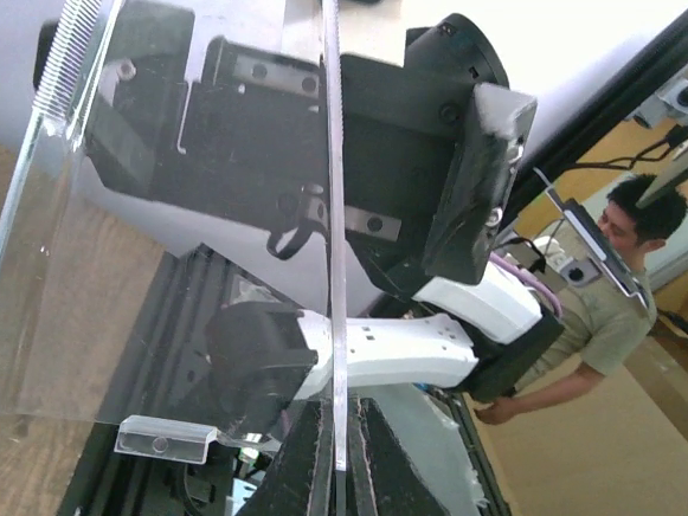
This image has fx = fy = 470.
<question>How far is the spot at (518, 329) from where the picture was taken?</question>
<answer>444 mm</answer>
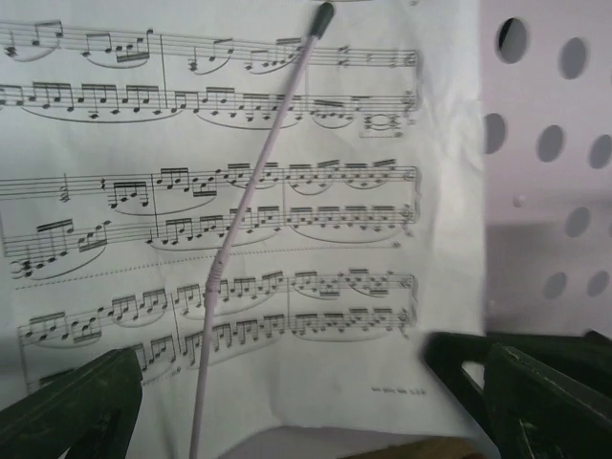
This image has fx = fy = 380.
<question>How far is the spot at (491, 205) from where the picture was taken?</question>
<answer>197 mm</answer>
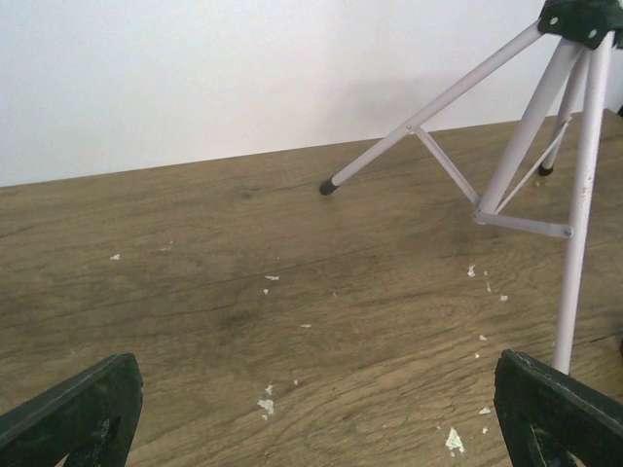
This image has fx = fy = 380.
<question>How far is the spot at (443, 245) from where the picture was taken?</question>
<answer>478 mm</answer>
